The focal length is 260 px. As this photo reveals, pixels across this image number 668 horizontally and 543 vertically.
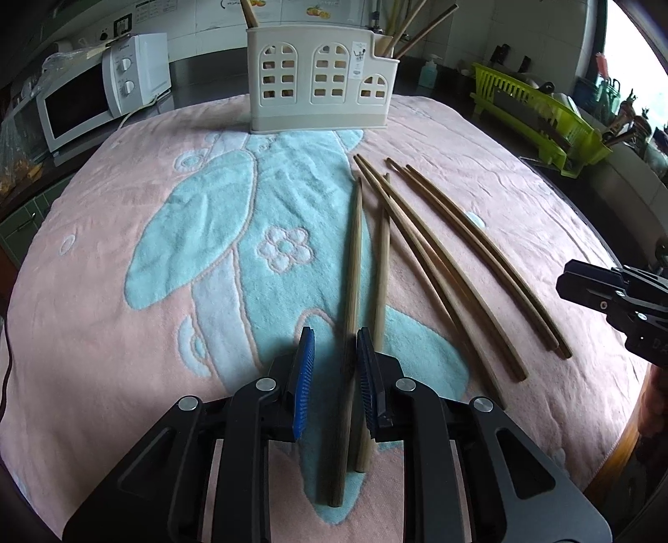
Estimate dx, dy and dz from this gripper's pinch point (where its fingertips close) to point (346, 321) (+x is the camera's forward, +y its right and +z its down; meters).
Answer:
(0.009, 0.006, -0.007)

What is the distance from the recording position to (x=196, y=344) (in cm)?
12.1

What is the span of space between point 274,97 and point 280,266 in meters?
0.230

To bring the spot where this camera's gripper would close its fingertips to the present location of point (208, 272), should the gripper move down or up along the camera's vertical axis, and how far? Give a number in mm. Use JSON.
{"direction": "up", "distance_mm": 33}

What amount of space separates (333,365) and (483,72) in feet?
3.060

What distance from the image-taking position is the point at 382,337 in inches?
5.32

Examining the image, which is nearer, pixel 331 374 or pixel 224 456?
pixel 224 456

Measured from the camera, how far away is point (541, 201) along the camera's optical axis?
26.9 centimetres

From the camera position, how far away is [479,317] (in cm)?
14.8

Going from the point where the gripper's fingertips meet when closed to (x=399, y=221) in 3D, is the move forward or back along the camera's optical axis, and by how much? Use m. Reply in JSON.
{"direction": "forward", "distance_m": 0.056}

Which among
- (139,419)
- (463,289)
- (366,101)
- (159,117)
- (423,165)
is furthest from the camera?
(159,117)

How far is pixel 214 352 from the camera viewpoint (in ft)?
0.395

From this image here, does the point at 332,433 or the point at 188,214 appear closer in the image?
the point at 332,433

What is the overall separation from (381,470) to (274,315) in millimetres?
100

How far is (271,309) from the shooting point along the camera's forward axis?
141 millimetres

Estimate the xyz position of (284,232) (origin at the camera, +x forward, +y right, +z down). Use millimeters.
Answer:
(179, -37, -27)

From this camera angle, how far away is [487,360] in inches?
4.96

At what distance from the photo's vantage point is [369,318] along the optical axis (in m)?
0.144

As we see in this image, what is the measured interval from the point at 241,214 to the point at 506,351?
0.211 metres

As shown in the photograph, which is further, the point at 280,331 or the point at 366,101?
the point at 366,101

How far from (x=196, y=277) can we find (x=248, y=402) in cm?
10.9

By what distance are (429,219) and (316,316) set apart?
0.128 metres

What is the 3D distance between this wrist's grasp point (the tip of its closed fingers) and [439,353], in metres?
0.059

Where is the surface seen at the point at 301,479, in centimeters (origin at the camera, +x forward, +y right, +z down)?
(8.7, -1.6, 9.4)

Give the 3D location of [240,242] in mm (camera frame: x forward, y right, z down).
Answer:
(169, -67, -19)

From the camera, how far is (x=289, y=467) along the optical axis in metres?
0.090

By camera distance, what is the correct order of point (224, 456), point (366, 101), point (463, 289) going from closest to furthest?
point (224, 456) → point (463, 289) → point (366, 101)
